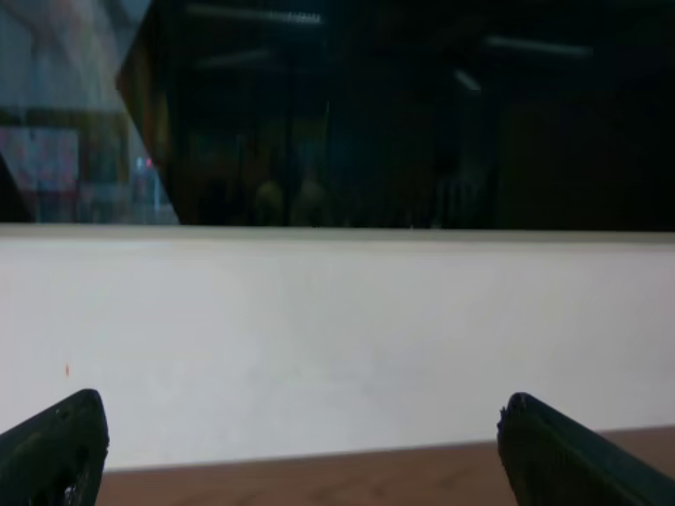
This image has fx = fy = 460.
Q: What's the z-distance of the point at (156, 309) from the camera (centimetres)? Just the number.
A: 66.4
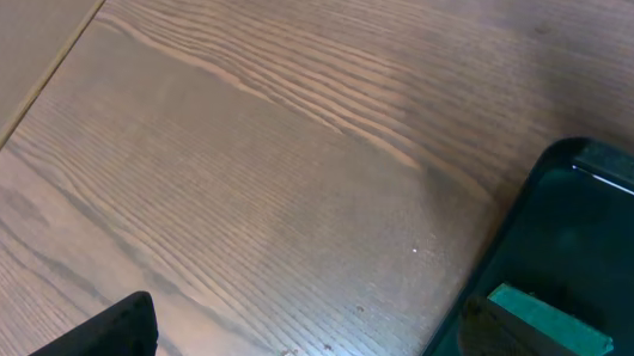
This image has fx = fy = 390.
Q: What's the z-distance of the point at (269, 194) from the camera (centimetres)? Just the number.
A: 34.3
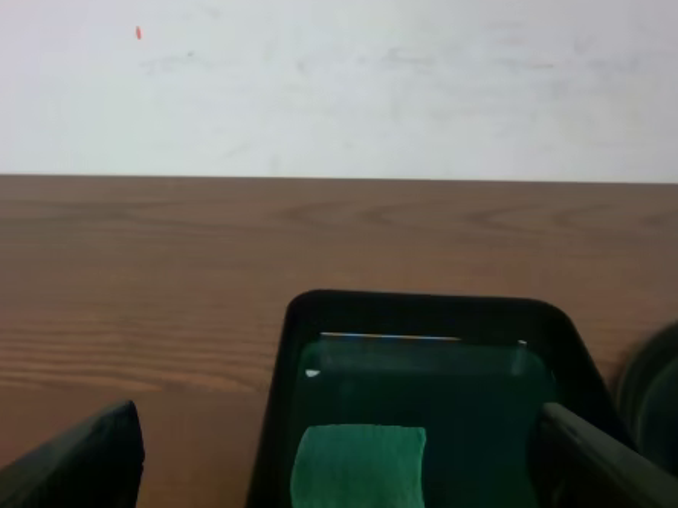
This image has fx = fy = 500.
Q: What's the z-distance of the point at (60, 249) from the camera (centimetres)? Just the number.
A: 46.6
